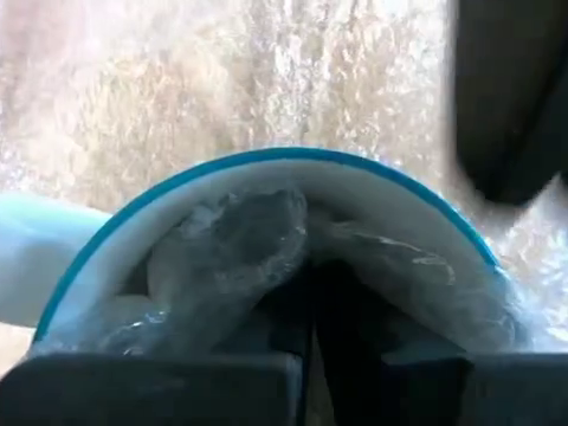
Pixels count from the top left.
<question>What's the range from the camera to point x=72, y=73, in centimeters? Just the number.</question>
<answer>13.8</answer>
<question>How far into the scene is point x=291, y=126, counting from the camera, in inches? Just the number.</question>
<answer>5.8</answer>
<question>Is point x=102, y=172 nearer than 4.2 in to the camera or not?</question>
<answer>no</answer>
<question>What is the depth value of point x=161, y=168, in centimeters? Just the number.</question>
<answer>14.3</answer>
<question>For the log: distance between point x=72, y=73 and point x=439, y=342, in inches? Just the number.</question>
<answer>5.7</answer>
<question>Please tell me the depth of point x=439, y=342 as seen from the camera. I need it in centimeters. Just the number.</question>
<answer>6.2</answer>
